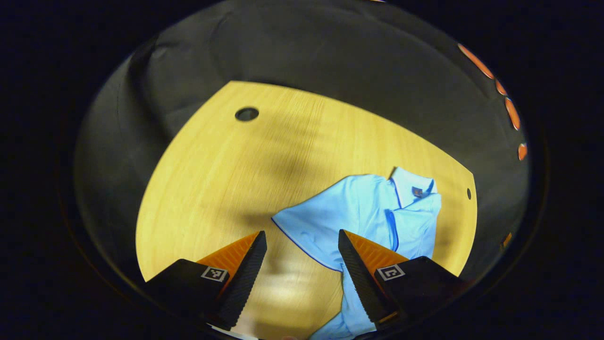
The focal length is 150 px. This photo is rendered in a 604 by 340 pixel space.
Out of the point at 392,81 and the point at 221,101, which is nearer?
the point at 392,81

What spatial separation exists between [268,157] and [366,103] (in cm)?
30.2

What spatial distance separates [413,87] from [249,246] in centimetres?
43.5

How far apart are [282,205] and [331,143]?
16.7 centimetres

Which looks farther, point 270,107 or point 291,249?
point 270,107

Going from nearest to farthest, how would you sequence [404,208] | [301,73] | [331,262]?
[331,262] → [404,208] → [301,73]

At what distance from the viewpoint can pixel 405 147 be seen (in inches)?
12.32

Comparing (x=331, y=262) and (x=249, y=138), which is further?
(x=249, y=138)

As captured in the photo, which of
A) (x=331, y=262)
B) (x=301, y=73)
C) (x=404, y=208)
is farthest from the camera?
(x=301, y=73)

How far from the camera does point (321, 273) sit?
0.186m

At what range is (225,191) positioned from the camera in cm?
22.3

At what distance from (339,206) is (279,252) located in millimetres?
127

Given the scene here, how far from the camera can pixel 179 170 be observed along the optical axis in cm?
22.4

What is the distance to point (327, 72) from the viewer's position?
276mm

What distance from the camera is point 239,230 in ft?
0.657

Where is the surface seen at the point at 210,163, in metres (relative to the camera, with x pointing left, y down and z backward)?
(0.168, -0.022, -0.239)

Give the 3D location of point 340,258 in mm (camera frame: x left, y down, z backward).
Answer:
(-61, 152, -200)

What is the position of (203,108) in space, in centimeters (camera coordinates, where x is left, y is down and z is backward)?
(25.9, -19.4, -29.7)

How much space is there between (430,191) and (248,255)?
1.270ft

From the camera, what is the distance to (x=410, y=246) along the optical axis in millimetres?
206

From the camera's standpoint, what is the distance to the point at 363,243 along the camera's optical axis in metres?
0.112

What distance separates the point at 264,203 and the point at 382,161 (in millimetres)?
250

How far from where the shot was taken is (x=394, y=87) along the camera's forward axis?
0.812 feet
